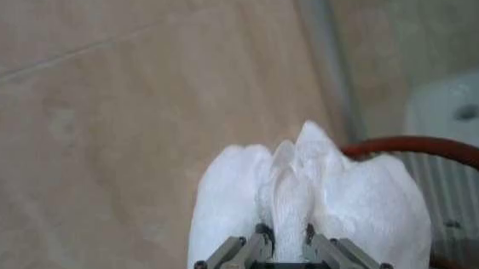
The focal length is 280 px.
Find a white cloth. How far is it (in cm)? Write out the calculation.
Pixel: (369, 203)
Edges: (201, 181), (429, 252)
Size in pixels = √((429 − 201)² + (252 − 181)²) = 239 px
Actual size ≈ 19.7 cm
Depth = focal length × actual size / size in pixels = 280 × 19.7 / 239 = 23.1 cm
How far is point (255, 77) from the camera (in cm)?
33.6
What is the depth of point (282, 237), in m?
0.20
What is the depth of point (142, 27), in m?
0.23
